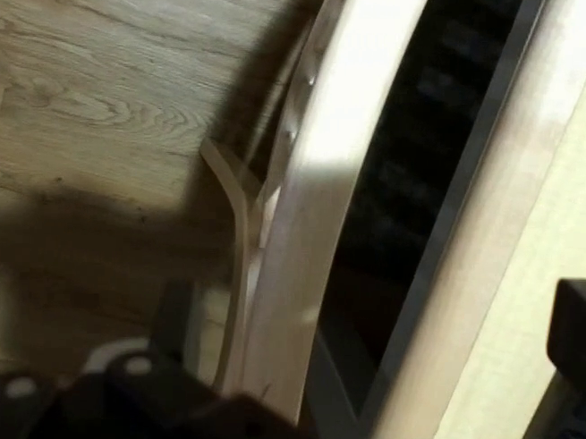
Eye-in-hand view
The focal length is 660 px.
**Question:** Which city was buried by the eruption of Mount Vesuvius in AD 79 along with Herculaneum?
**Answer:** Pompeii was buried by the eruption along with Herculaneum.

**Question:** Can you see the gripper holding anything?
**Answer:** No, it doesn't visibly hold anything.

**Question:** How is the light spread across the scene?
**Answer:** Uneven, with bright patches and deep shadows

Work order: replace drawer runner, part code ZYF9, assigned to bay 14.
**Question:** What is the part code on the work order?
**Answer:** ZYF9

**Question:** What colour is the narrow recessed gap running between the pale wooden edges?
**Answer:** Black

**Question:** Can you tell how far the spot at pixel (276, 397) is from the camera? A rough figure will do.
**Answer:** 0.25 m

